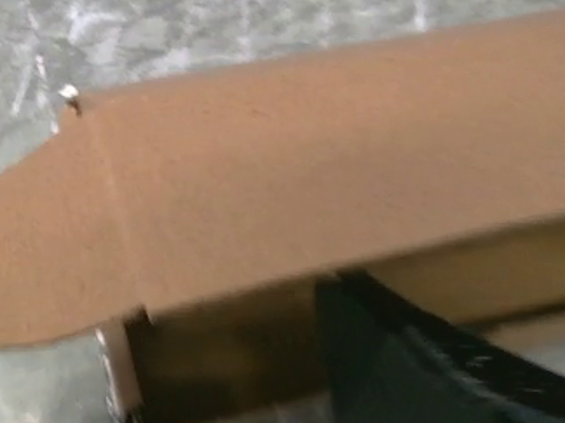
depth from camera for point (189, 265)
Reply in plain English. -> The depth of point (189, 265) is 10.1 cm.
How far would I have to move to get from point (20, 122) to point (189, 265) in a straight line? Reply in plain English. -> Point (20, 122) and point (189, 265) sit about 17.1 cm from each other.
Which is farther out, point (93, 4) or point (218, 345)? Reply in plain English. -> For point (93, 4) versus point (218, 345), the deeper object is point (93, 4).
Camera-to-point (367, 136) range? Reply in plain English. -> The depth of point (367, 136) is 11.9 cm.
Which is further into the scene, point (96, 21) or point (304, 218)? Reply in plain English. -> Seen from the camera, of point (96, 21) and point (304, 218) the further one is point (96, 21).
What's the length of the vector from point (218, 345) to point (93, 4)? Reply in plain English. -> The real-world distance between point (218, 345) and point (93, 4) is approximately 15.3 cm.
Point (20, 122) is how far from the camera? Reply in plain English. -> The camera depth at point (20, 122) is 24.4 cm.
